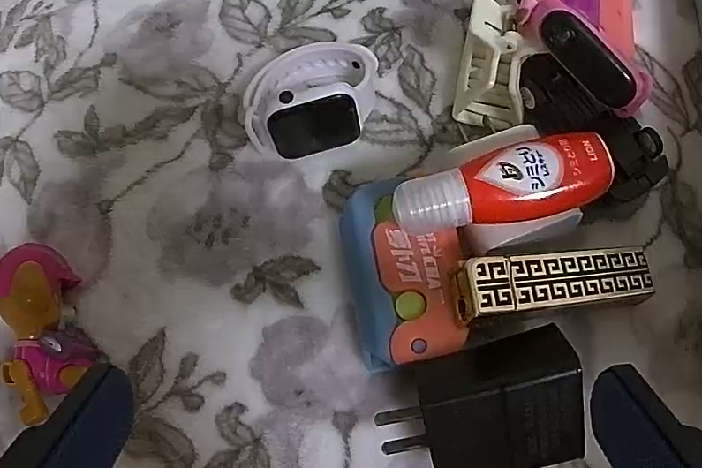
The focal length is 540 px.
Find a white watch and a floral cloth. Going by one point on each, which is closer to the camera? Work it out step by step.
White watch: pixel (309, 101), depth ≈ 20.6 cm
Floral cloth: pixel (44, 70), depth ≈ 27.2 cm
Comparison: 20.6 < 27.2
Closer to the camera: white watch
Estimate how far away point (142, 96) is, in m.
0.255
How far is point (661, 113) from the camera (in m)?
0.222
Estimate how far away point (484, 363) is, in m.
0.161
